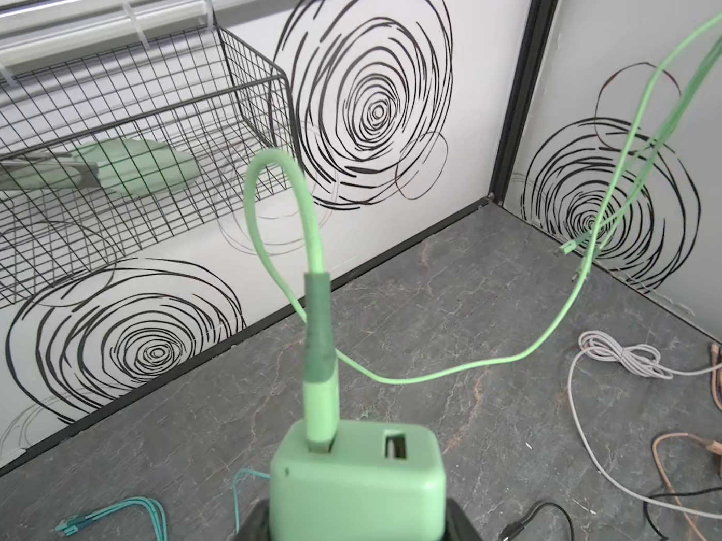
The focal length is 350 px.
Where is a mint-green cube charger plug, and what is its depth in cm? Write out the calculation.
Pixel: (358, 501)
Edge pixels: (269, 520), (444, 523)
Size in the image = √((444 - 269)² + (523 - 520)²) = 175 px
Real size ≈ 4.0 cm
Depth = focal length × real size / size in the image = 350 × 4.0 / 175 = 8.0 cm
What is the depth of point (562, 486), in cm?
42.2
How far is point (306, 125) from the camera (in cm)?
49.5
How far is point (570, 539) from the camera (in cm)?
39.0
